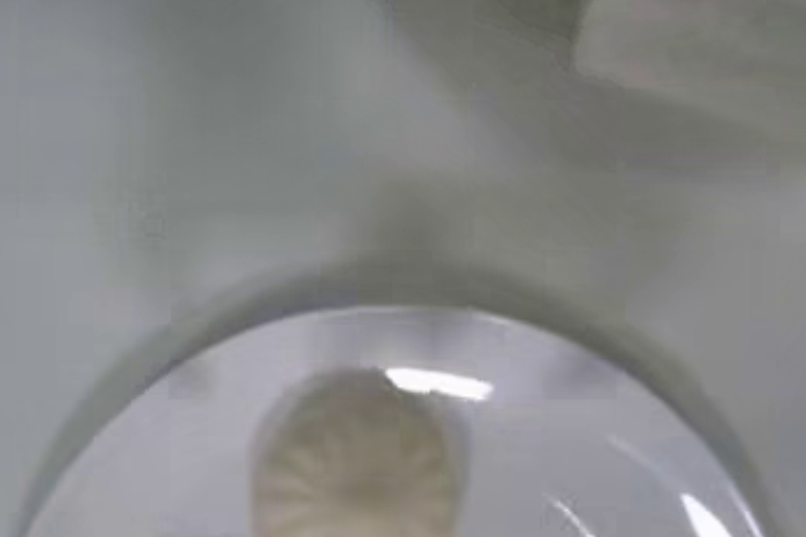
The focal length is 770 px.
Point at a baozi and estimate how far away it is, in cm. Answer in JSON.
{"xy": [360, 486], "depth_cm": 31.3}
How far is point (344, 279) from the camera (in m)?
0.326
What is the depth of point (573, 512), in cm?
31.2
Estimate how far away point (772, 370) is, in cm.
32.7
